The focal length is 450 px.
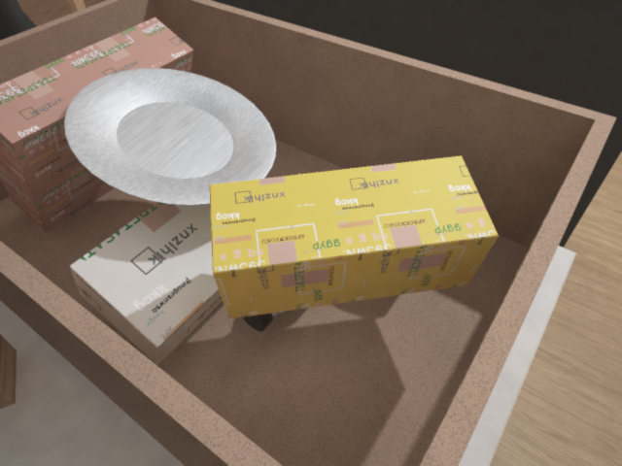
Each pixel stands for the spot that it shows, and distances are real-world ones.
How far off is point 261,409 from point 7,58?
18.87 inches

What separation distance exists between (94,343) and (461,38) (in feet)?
2.403

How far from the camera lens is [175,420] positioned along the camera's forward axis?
218mm

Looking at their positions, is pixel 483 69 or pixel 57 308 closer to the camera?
pixel 57 308

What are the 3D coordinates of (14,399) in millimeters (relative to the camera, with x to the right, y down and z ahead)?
(-262, 147, 396)

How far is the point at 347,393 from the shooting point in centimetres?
39.5

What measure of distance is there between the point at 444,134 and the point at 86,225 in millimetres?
429

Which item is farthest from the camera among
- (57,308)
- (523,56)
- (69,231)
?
(523,56)

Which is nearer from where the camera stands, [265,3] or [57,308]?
[57,308]

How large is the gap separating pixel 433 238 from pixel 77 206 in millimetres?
440

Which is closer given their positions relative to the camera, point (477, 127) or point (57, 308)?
point (57, 308)

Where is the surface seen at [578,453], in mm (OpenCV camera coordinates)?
(688, 568, 1155)

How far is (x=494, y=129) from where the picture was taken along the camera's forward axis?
1.465 feet

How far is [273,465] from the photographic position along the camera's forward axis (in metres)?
0.202

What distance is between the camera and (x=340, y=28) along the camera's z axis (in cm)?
87.2

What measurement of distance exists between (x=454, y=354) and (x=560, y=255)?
0.623ft

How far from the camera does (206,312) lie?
0.433 meters

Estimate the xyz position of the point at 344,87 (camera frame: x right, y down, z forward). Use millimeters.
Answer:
(39, -170, 525)

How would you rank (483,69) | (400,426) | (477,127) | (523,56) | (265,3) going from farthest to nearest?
(265,3)
(483,69)
(523,56)
(477,127)
(400,426)

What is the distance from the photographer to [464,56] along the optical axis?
0.764 m

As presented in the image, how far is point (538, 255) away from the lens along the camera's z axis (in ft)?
0.931

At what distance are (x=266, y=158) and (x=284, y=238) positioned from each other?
6.41 inches

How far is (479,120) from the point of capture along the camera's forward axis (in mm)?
450
